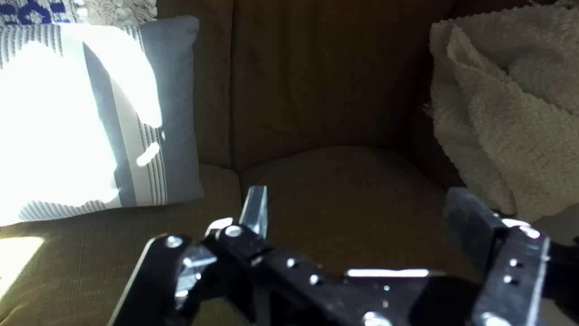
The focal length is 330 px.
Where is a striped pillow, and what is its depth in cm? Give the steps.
Position in the image: (177, 108)
Edge pixels: (96, 26), (101, 209)
Size in the image = sqrt((101 - 96)^2 + (209 - 26)^2) = 183 px
Physical size ≈ 28.8 cm
Distance from the camera = focal length * physical size / size in the image = 330 * 28.8 / 183 = 51.9 cm
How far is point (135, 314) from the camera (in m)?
0.079
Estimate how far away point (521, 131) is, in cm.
69.2
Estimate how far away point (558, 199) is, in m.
0.739
